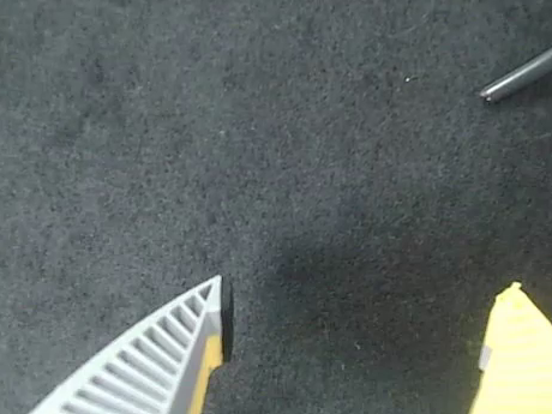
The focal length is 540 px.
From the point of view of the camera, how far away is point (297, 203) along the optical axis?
0.14 meters

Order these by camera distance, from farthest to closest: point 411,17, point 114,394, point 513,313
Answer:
point 411,17
point 513,313
point 114,394

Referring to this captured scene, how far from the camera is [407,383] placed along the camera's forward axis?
0.462 ft

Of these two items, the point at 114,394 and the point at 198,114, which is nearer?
the point at 114,394

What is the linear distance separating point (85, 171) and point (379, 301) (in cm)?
8.4

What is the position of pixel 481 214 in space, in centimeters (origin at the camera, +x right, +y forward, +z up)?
(5.0, 13.7, -0.2)

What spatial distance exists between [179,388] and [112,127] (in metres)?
0.08

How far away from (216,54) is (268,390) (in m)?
0.09

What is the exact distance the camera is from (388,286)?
139mm

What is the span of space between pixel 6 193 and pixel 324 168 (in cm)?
8.5

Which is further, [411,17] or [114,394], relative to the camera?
[411,17]

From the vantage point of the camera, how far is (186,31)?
0.14m

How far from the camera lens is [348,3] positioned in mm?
134

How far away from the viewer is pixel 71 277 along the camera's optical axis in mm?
145

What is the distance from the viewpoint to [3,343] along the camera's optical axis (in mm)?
148

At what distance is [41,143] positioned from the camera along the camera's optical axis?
143 mm

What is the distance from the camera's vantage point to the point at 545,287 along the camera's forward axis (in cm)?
13.7

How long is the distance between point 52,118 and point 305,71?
0.07 meters

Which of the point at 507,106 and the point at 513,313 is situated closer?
the point at 513,313

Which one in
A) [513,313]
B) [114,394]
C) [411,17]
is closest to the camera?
[114,394]

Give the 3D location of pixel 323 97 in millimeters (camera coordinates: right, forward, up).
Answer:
(12, 137, 27)

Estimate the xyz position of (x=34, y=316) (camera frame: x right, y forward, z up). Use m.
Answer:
(-0.066, 0.146, -0.030)
